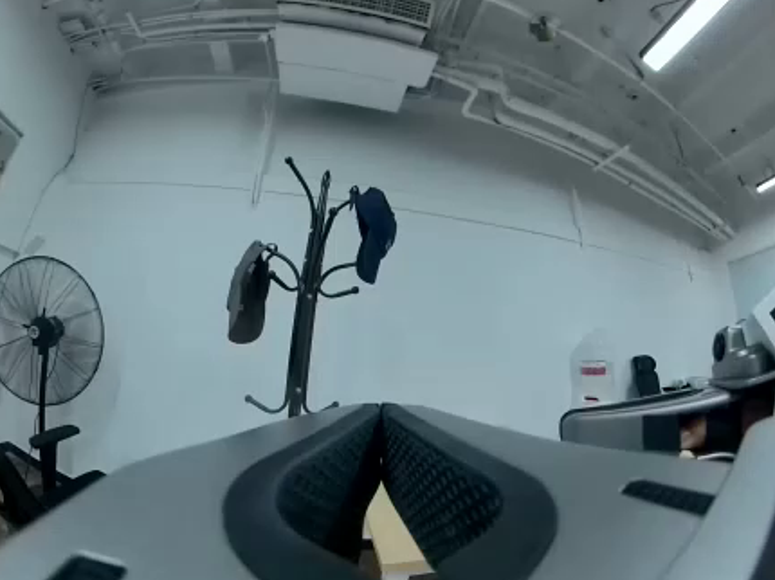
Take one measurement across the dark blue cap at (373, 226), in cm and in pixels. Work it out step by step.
Real size ≈ 25.7 cm
Edge pixels: (371, 188), (377, 274)
Size in pixels = √((377 - 371)² + (274 - 188)²) = 86 px
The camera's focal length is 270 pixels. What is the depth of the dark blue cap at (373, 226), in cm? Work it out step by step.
Distance from the camera = focal length × real size / size in pixels = 270 × 25.7 / 86 = 80.7 cm
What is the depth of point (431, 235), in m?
1.842
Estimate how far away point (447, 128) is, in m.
2.140
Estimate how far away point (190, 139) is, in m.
1.694
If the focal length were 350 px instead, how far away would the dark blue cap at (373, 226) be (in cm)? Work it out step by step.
Distance from the camera = focal length × real size / size in pixels = 350 × 25.7 / 86 = 104.6 cm
